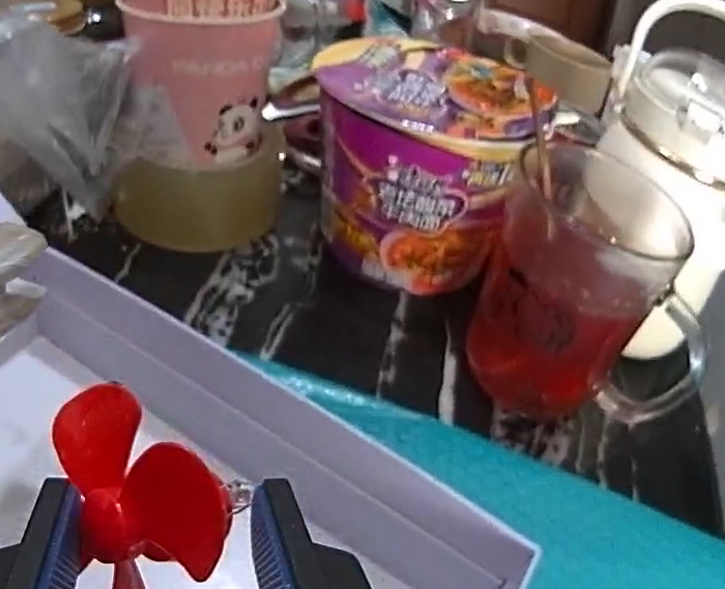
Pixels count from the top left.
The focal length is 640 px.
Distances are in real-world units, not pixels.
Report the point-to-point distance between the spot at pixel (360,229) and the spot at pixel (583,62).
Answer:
363 mm.
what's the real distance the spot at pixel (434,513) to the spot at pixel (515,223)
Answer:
130 mm.
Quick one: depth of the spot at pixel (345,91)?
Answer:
300 mm.
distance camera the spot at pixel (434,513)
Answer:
185 mm.
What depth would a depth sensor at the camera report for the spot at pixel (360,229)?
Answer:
334 mm.
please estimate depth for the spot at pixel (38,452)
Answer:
213 mm.
